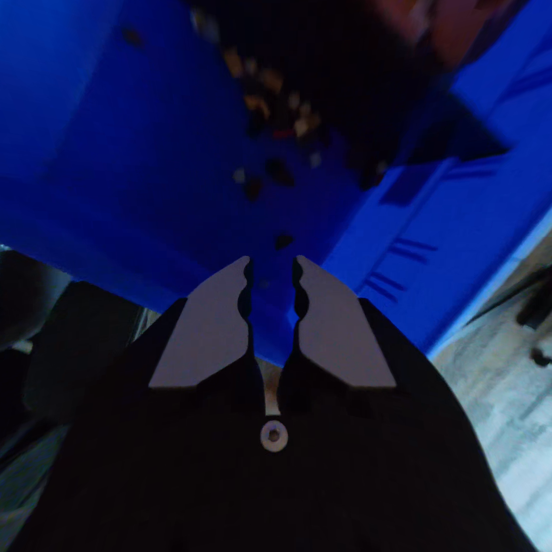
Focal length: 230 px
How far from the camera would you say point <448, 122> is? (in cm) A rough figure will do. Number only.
10

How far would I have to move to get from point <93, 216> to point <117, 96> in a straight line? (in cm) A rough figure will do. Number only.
7

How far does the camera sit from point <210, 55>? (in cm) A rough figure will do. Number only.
13

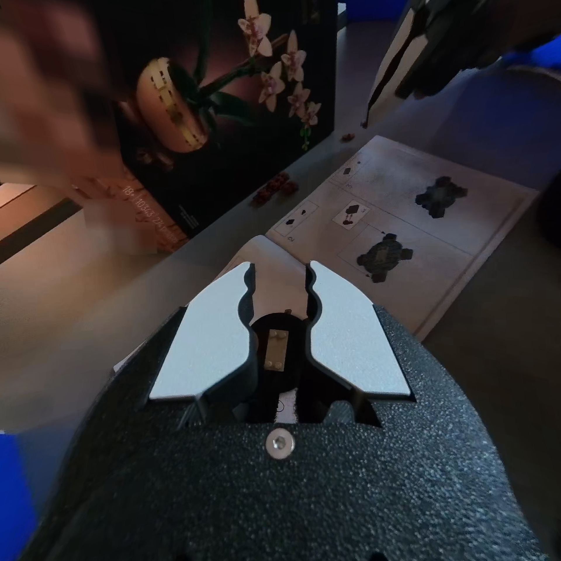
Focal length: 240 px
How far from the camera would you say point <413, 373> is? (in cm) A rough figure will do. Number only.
7

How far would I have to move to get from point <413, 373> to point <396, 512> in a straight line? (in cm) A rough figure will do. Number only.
3

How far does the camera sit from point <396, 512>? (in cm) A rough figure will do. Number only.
4

